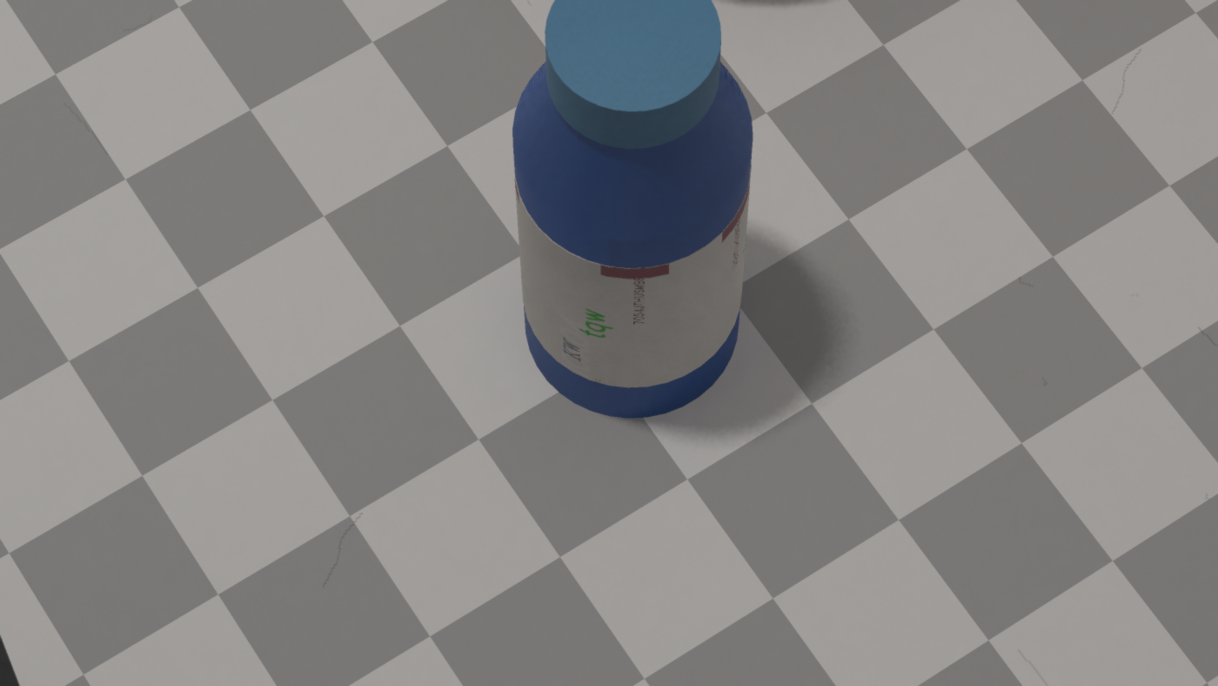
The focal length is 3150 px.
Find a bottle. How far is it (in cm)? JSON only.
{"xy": [632, 204], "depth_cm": 55.0}
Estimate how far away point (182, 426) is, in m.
0.626
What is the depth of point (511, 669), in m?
0.604
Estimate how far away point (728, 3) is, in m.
0.667
